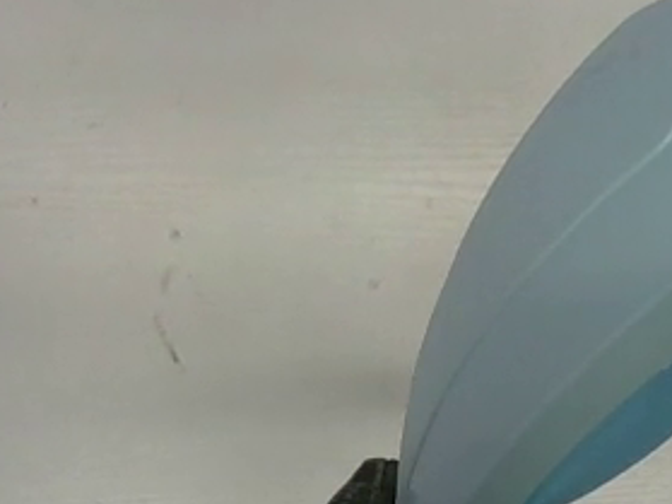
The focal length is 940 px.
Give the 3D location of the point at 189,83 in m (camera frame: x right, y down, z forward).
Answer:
(-0.064, -0.074, 0.448)

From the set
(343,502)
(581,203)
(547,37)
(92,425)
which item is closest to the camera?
(581,203)

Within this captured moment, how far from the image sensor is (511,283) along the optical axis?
0.089m

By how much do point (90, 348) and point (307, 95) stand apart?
0.150 meters

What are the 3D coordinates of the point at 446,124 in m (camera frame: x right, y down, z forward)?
(0.053, -0.060, 0.453)

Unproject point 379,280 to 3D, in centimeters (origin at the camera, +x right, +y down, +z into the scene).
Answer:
(2.1, 1.4, 44.5)

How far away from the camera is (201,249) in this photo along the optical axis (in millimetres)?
441

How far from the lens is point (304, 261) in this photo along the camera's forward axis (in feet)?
1.455

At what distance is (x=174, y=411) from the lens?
43.4cm

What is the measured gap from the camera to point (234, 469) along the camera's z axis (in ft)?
1.420

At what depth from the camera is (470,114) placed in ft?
1.490

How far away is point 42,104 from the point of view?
44.3 centimetres

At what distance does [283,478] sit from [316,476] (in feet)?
0.051

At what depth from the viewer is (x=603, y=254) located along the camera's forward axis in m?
0.079

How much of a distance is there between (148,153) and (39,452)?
141 millimetres

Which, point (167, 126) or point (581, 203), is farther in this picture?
point (167, 126)

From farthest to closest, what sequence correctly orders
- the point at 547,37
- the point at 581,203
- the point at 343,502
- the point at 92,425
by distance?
the point at 547,37
the point at 92,425
the point at 343,502
the point at 581,203

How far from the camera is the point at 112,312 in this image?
436mm

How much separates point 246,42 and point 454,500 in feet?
1.238

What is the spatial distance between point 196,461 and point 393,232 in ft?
0.455

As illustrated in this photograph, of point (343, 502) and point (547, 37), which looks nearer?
point (343, 502)

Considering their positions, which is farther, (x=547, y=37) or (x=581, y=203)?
(x=547, y=37)

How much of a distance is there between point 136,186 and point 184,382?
0.293ft
